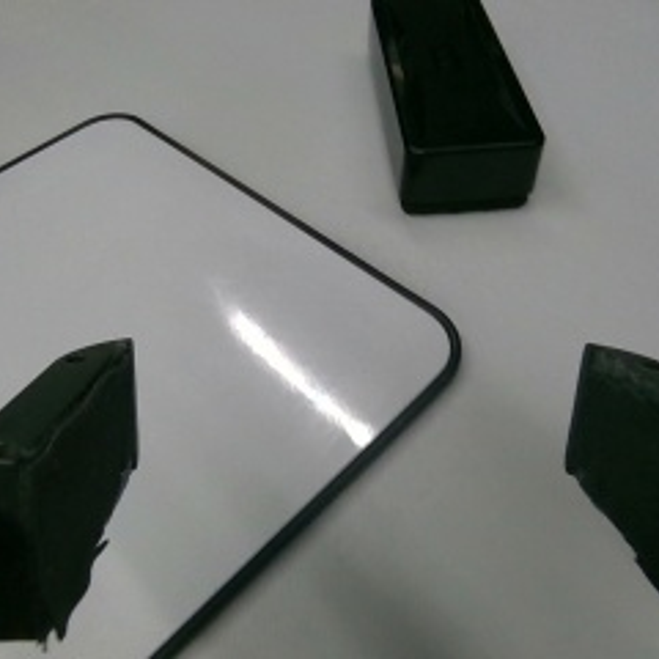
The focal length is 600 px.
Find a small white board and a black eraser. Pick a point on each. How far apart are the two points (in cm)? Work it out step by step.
Small white board: at (105, 243), depth ~ 22.4 cm
Black eraser: at (465, 135), depth ~ 20.6 cm
Gap across the image ~ 13.4 cm
Depth gap = 22.4 - 20.6 = 1.8 cm
Straight-line distance = sqrt(gap across the image**2 + depth gap**2) = sqrt(13.4**2 + 1.8**2) = 13.5 cm
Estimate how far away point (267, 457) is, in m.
0.165
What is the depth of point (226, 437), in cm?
17.0
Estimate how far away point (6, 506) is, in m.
0.065
